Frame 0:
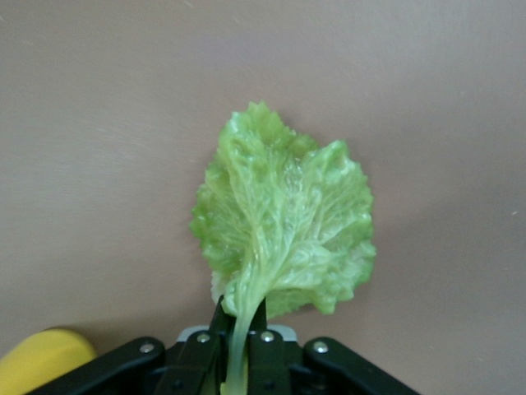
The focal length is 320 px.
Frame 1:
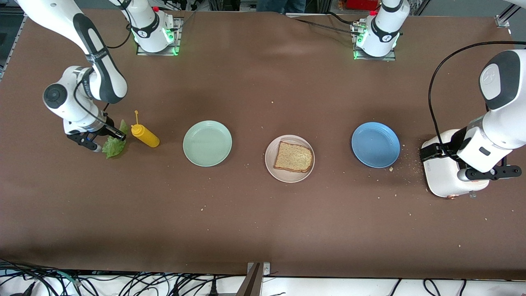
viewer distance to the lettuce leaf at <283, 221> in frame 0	14.3 cm
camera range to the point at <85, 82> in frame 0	16.8 cm
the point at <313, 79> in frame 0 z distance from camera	16.9 cm
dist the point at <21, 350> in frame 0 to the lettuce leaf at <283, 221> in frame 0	16.3 cm
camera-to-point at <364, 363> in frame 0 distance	10.2 cm
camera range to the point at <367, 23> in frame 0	16.5 cm
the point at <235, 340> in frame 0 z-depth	12.9 cm
